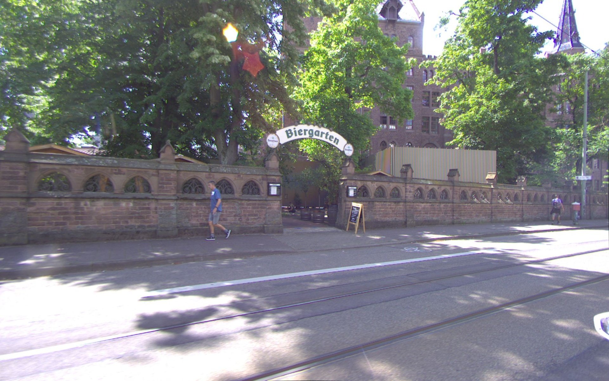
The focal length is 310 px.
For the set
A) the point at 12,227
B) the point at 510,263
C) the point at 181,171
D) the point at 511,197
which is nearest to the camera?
the point at 510,263

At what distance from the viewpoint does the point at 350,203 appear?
1260 centimetres

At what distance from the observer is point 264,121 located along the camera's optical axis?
15.3 metres

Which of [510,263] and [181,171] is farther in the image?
[181,171]

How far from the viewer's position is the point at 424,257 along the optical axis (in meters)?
7.88

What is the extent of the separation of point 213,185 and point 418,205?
1016 centimetres

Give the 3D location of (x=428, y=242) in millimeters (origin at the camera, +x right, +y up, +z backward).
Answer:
(4112, -1614, -10518)

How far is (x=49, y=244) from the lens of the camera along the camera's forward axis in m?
7.78

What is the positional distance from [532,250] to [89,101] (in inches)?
634

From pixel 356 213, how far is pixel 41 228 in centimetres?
973

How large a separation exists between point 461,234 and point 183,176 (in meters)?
10.9

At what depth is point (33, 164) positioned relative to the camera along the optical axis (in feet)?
26.2

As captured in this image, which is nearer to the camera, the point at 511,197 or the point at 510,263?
the point at 510,263

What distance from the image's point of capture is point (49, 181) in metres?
8.29

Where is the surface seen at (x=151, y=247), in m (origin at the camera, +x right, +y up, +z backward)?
(-3.97, -1.33, -7.96)

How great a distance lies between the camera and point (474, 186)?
1760 cm

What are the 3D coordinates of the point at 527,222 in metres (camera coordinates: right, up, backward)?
(12.89, -1.66, -18.24)

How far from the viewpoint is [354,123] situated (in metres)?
16.0

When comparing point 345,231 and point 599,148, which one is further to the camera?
point 599,148

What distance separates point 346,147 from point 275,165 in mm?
3532

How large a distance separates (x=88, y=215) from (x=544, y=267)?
36.9 feet

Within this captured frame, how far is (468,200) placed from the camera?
17.3 m

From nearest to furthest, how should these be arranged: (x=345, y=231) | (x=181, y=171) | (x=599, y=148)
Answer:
1. (x=181, y=171)
2. (x=345, y=231)
3. (x=599, y=148)
